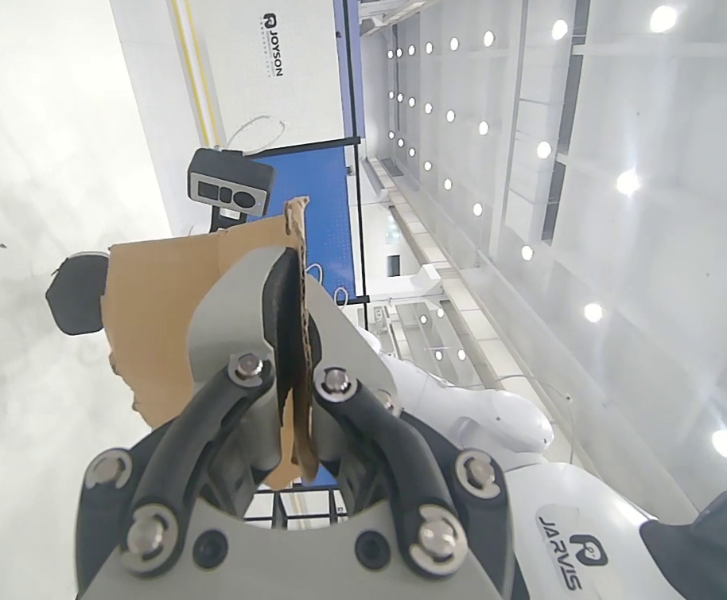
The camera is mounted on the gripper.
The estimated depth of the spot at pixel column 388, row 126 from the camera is 281.8 inches.
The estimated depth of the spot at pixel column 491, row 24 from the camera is 205.0 inches.
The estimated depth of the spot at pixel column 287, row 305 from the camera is 4.3 inches.
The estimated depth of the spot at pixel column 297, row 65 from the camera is 99.0 inches.
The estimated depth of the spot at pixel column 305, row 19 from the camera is 93.6 inches.
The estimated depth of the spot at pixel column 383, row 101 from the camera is 272.5 inches.
